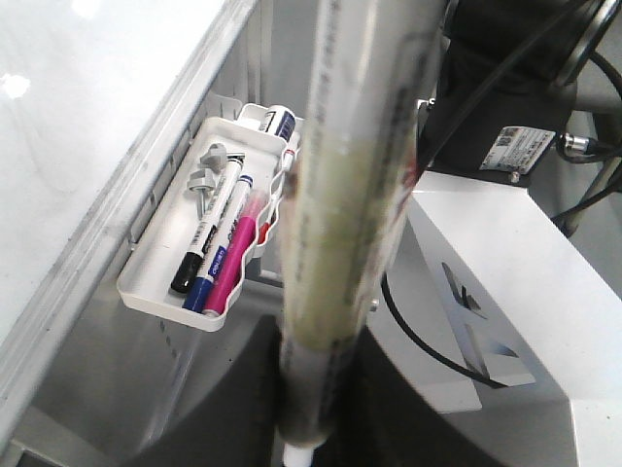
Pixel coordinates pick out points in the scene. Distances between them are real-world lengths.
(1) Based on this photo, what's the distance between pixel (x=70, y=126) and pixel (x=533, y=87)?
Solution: 27.9 centimeters
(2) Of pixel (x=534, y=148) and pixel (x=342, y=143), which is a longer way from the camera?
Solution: Pixel (x=534, y=148)
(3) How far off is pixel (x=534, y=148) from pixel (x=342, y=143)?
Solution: 33.9 centimeters
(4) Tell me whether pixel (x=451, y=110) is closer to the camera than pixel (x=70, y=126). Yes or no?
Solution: No
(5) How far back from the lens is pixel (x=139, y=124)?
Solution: 25.8 centimeters
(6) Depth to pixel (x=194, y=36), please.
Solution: 30.5 centimeters
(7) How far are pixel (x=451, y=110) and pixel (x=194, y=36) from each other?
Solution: 17.9 centimeters
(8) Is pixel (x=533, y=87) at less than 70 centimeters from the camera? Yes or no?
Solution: Yes
